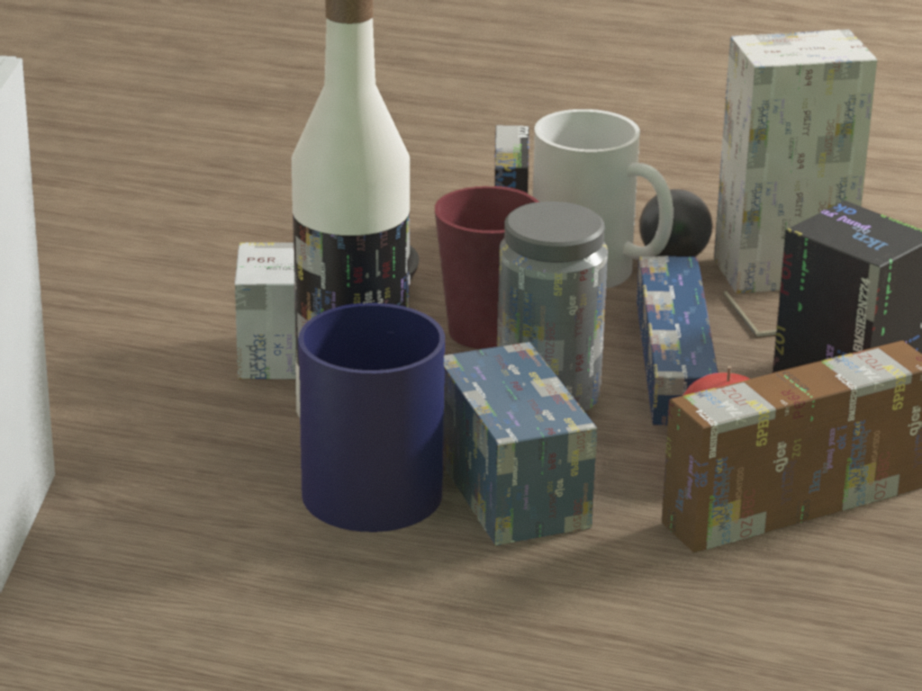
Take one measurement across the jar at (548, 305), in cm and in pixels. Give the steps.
Real size ≈ 7.0 cm
Endpoints: (499, 303), (604, 308)
Size in the image = sqrt((604 - 499)^2 + (308 - 303)^2) = 105 px
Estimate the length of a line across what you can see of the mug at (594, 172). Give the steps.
Real size ≈ 13.4 cm
Endpoints: (548, 115), (658, 253)
Size in the image = sqrt((658 - 548)^2 + (253 - 115)^2) = 176 px
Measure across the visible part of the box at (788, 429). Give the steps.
Real size ≈ 9.8 cm
Endpoints: (775, 373), (811, 518)
Size in the image = sqrt((811 - 775)^2 + (518 - 373)^2) = 149 px
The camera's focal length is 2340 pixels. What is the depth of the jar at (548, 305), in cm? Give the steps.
Distance from the camera = focal length * real size / size in the image = 2340 * 7.0 / 105 = 156.0 cm
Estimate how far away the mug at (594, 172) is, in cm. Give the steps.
Distance from the camera = focal length * real size / size in the image = 2340 * 13.4 / 176 = 178.2 cm
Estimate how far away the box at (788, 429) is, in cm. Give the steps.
Distance from the camera = focal length * real size / size in the image = 2340 * 9.8 / 149 = 153.9 cm
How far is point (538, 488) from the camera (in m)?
1.443
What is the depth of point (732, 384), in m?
1.451
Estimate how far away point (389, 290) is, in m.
1.524
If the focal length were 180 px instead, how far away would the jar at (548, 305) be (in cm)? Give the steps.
Distance from the camera = focal length * real size / size in the image = 180 * 7.0 / 105 = 12.0 cm
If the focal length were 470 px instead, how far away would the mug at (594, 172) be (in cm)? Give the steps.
Distance from the camera = focal length * real size / size in the image = 470 * 13.4 / 176 = 35.8 cm
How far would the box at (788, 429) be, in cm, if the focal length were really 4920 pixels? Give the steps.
Distance from the camera = focal length * real size / size in the image = 4920 * 9.8 / 149 = 323.6 cm
